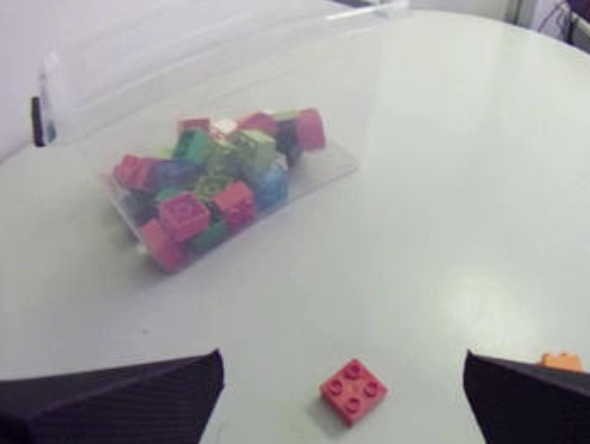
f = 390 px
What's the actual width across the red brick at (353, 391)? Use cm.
The real width of the red brick at (353, 391) is roughly 3.3 cm.

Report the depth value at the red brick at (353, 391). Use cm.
The camera is separated from the red brick at (353, 391) by 23.6 cm.

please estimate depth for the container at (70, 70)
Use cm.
Seen from the camera, the container at (70, 70) lies at a depth of 25.1 cm.

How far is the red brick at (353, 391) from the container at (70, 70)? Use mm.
As the crow flies, the red brick at (353, 391) to the container at (70, 70) is 356 mm.

